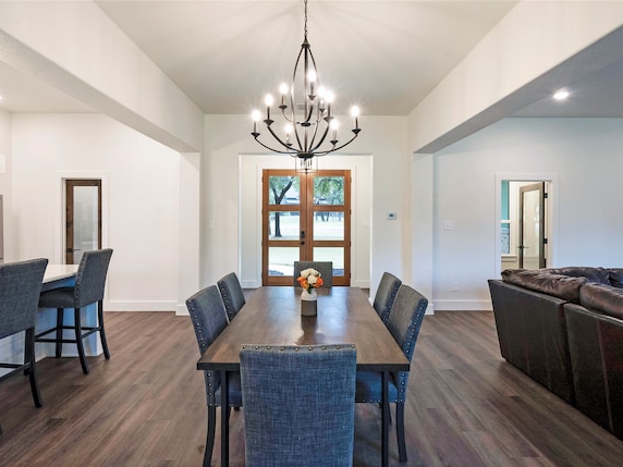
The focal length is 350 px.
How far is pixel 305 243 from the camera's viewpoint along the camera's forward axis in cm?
725

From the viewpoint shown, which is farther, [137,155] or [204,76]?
[137,155]

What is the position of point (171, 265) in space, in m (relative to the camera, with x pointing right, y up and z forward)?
(-2.05, -0.46, 5.20)

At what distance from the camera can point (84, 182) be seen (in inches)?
205

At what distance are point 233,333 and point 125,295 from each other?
4027mm

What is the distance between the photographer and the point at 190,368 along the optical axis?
3.24 metres

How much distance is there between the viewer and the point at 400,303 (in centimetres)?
220

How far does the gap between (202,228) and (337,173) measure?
10.5 feet

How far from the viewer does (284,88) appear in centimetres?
261

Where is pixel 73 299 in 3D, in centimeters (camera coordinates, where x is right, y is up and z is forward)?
(-206, -58, 309)

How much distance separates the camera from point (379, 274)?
5.20m

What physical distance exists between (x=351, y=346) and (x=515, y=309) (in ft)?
7.94

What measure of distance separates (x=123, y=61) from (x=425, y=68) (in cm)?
279

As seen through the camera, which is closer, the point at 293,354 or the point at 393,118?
the point at 293,354

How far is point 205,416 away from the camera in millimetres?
2442

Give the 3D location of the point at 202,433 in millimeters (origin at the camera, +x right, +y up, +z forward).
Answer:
(-691, -1268, 2240)

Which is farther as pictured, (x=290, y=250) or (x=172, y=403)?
(x=290, y=250)

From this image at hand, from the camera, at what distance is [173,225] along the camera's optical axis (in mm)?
5181

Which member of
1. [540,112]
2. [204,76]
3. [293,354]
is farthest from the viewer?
[540,112]

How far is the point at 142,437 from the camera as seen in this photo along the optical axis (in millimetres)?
2209

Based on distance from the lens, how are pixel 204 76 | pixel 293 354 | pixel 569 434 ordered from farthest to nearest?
pixel 204 76 → pixel 569 434 → pixel 293 354

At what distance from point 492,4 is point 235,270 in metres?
4.20

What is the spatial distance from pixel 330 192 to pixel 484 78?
4.45 meters
